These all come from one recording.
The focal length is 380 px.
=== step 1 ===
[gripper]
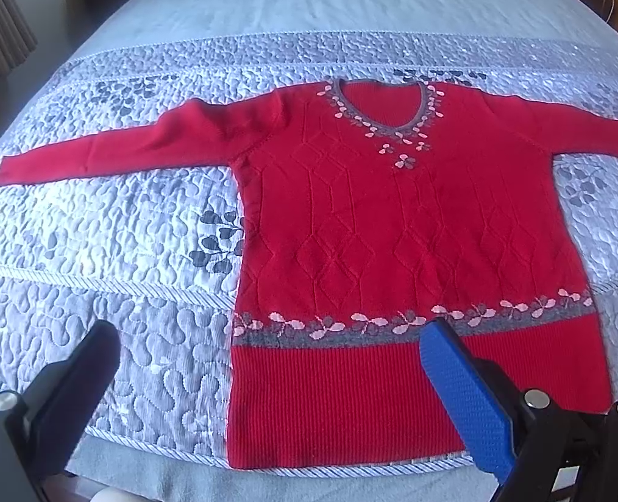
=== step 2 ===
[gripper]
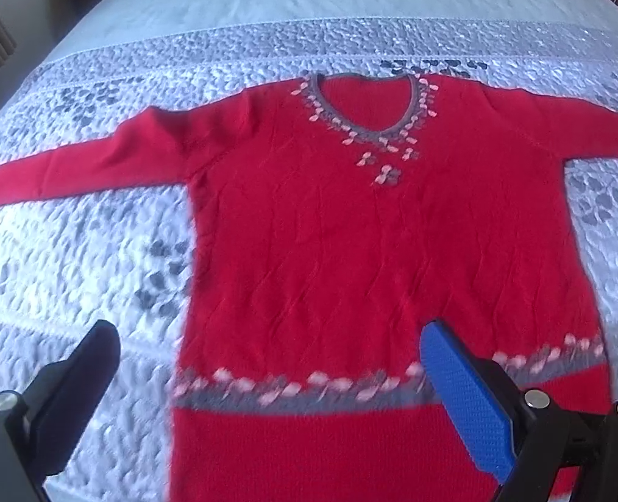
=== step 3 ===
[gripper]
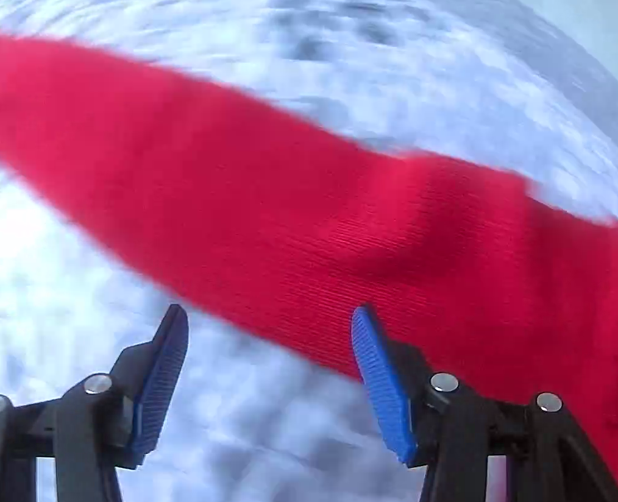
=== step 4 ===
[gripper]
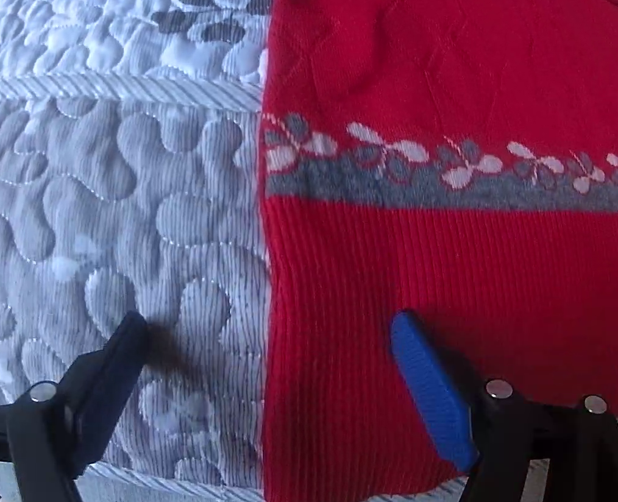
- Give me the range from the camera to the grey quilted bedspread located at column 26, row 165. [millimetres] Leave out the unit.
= 121
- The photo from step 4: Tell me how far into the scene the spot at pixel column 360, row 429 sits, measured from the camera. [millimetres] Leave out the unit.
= 113
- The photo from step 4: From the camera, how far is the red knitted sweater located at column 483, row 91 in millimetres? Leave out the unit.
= 162
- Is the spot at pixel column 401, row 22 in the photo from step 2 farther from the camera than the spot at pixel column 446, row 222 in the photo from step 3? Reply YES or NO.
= YES
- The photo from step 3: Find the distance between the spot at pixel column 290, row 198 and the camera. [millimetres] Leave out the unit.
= 183
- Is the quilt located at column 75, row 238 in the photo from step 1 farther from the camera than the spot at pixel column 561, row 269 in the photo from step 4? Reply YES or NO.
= YES
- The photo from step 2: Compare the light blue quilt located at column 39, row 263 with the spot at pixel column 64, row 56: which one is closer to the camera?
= light blue quilt located at column 39, row 263
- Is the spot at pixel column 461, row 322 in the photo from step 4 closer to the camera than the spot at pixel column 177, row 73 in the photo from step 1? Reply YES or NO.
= YES
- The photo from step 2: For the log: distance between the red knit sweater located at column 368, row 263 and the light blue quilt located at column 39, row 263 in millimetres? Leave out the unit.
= 372
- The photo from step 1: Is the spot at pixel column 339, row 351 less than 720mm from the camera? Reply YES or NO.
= YES
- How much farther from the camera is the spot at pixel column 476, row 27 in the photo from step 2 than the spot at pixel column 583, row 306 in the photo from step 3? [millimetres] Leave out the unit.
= 417
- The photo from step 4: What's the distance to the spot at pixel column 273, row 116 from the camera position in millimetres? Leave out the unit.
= 136
